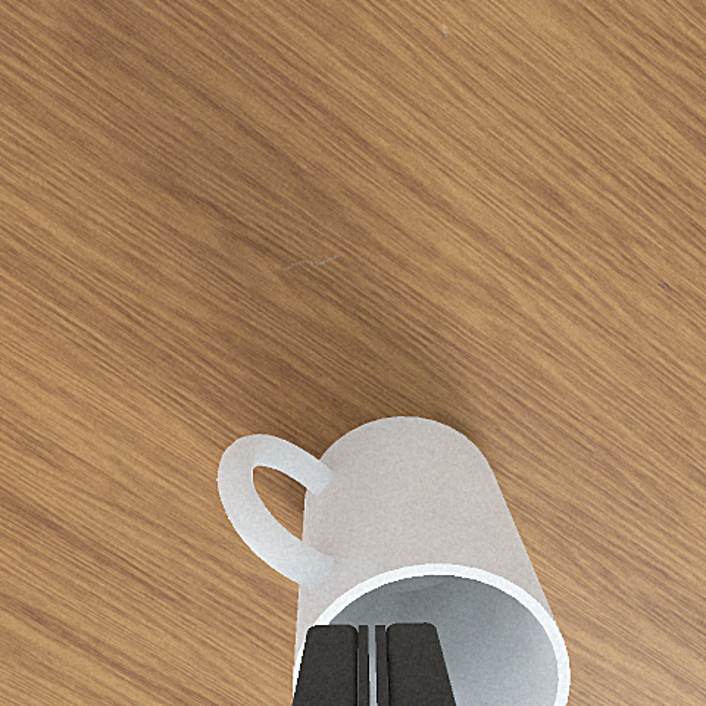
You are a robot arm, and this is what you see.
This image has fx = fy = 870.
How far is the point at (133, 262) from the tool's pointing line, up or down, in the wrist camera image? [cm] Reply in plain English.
The point at (133, 262) is 2.5 cm up.

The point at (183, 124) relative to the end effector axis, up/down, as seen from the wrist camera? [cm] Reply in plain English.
Go 7.0 cm up.

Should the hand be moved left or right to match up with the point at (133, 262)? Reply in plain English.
Confirmed: left.

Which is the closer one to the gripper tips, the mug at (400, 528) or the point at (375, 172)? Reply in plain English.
the mug at (400, 528)

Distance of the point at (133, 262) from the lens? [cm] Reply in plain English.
Approximately 29.2 cm.

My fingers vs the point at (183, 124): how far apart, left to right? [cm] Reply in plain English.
About 5.8 cm left, I think.

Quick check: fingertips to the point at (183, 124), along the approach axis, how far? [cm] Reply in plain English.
Looks like 18.4 cm.

